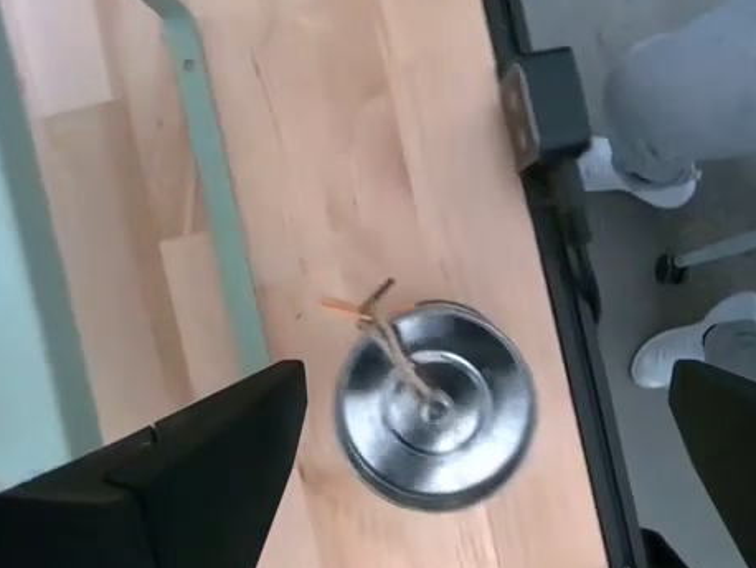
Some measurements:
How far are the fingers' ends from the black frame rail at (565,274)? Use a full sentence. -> From the fingertips, the distance to the black frame rail at (565,274) comes to 185 millimetres.
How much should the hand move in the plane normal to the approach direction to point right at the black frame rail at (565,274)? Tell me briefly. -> Move 53 millimetres to the right and 32 millimetres down.
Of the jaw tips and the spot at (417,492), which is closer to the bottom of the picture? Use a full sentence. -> The spot at (417,492) is nearer the bottom of the picture than the jaw tips.
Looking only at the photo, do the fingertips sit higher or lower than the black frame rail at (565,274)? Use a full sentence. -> The fingertips are lower in the photo.
